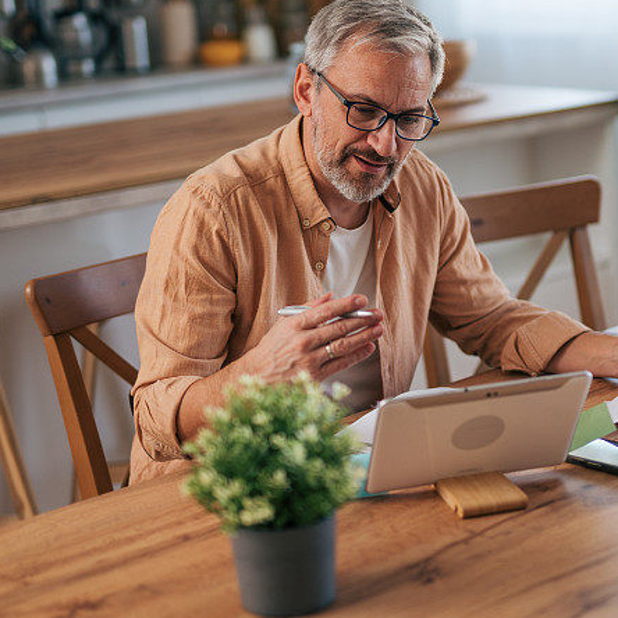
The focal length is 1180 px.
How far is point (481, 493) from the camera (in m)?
1.254
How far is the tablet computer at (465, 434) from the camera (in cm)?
125.9
